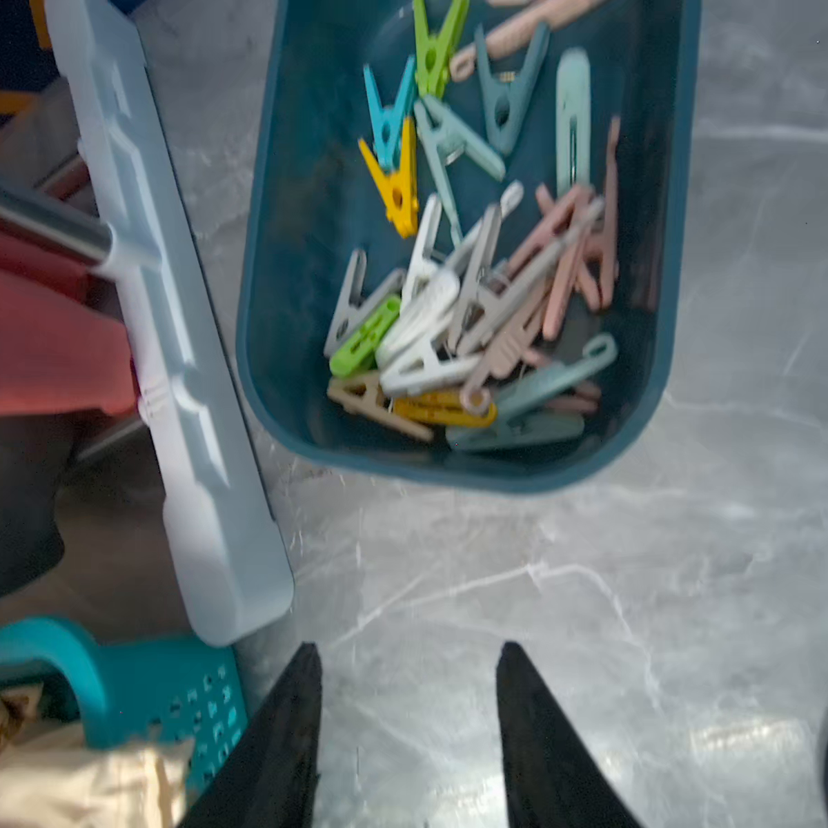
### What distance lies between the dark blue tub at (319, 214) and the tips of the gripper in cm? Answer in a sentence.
From the fingertips, the distance to the dark blue tub at (319, 214) comes to 20.3 centimetres.

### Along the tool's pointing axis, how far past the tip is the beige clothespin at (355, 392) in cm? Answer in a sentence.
In the pointing direction, the distance still to close between the jaws and the beige clothespin at (355, 392) is 15.0 centimetres.

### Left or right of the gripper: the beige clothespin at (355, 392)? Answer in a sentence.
Horizontally, the beige clothespin at (355, 392) is offset from the gripper to the left.

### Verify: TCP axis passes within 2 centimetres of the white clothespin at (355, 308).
No.

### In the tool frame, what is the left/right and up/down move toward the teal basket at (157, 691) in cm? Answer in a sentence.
The sideways and vertical offset from the gripper's axis to the teal basket at (157, 691) is 10.5 centimetres to the left and 9.8 centimetres down.

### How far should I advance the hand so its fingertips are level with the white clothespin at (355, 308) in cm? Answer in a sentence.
Moving straight along its axis, the tool tip reaches the level of the white clothespin at (355, 308) after 17.2 centimetres.

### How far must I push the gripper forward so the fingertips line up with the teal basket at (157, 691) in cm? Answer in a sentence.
Measured along the approach axis, the fingertips are short of the teal basket at (157, 691) by 6.0 centimetres.

